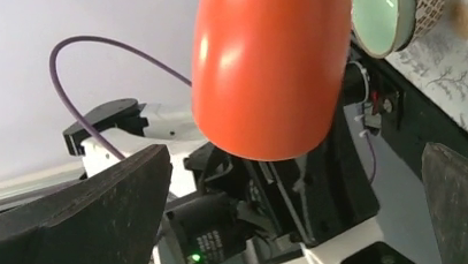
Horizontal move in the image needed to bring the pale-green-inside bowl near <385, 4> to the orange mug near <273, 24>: left.
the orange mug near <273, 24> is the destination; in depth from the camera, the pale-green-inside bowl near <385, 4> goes closer
